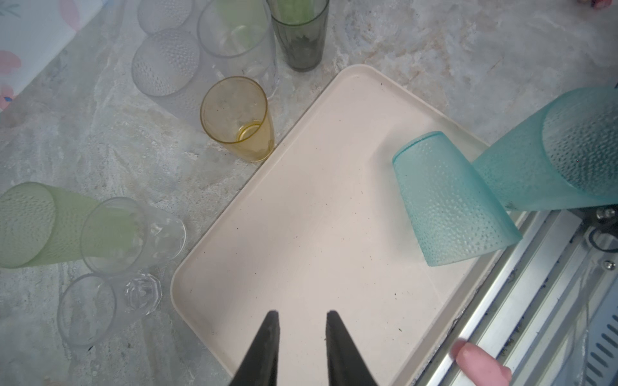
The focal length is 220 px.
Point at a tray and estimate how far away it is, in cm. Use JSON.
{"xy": [310, 247], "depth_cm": 26.7}
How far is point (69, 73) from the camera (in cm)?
36.5
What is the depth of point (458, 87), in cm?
28.9
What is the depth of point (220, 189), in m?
0.298
